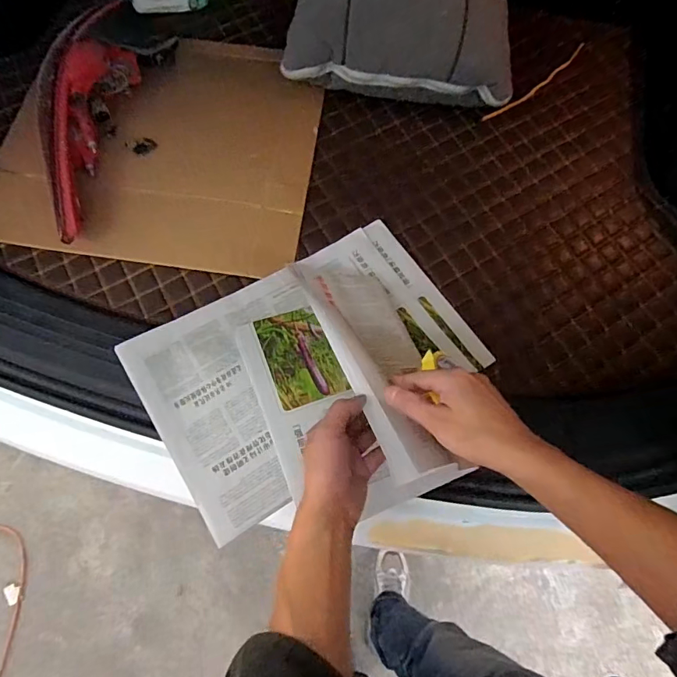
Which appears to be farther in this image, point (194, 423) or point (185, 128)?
point (185, 128)

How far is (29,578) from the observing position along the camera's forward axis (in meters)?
1.187

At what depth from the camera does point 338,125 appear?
759 mm

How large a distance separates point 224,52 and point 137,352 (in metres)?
0.526

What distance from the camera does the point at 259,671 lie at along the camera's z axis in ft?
1.004

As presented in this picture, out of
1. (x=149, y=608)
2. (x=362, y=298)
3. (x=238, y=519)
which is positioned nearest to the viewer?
(x=238, y=519)

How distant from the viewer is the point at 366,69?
716mm

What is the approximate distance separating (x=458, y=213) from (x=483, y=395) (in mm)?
421

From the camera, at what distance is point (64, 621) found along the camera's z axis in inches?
45.73

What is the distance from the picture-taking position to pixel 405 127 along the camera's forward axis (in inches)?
30.43

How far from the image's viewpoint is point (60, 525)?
1247 millimetres

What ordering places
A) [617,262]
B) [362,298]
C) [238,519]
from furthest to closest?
[617,262], [362,298], [238,519]

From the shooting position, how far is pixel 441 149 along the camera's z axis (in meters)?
0.765

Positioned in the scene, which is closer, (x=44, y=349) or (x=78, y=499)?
(x=44, y=349)

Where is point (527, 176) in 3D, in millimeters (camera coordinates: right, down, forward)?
(306, -263, 759)

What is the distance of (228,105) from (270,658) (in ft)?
2.443

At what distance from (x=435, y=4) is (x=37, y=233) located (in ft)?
2.243

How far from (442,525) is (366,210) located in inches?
18.41

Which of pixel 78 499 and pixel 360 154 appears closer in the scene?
pixel 360 154

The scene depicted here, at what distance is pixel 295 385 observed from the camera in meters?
0.574

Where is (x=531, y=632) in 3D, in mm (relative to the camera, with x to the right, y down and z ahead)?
(507, 778, 1229)

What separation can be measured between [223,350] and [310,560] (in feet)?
0.992

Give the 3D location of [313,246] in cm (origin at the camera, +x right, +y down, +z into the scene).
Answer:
(-3.8, -13.6, 67.9)
